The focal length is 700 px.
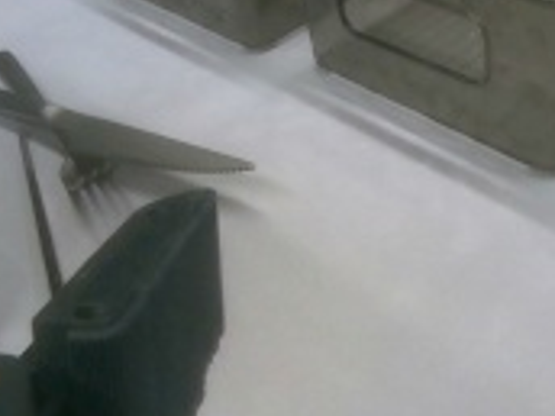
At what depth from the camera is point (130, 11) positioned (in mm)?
443

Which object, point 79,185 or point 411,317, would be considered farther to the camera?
point 79,185

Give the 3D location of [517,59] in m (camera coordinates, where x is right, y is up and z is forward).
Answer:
(0.088, 0.054, 0.246)

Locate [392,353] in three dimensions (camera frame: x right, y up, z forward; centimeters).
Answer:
(3.8, -4.7, 22.7)

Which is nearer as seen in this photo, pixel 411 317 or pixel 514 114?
pixel 411 317

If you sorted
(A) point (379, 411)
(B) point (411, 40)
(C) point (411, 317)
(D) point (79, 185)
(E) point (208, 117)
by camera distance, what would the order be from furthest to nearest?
(E) point (208, 117), (D) point (79, 185), (B) point (411, 40), (C) point (411, 317), (A) point (379, 411)

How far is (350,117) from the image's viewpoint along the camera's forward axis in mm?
324

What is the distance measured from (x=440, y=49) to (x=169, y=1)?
0.21m

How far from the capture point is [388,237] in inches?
10.39

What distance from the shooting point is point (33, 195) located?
32.6 cm

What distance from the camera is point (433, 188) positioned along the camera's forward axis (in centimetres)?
27.8

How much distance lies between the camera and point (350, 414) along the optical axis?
0.21 metres

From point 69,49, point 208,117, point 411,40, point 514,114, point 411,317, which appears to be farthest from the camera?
point 69,49

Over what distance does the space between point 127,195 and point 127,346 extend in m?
0.25

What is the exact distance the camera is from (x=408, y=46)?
0.29 meters

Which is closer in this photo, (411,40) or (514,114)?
(514,114)

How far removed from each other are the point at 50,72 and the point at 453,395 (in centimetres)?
29.4

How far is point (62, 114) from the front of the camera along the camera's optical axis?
364mm

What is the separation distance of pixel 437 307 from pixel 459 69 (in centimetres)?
10.0

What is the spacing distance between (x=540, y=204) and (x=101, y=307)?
0.22 metres

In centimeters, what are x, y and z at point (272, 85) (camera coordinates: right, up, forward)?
(-0.1, 6.2, 35.6)

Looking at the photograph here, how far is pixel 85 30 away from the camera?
0.44 meters
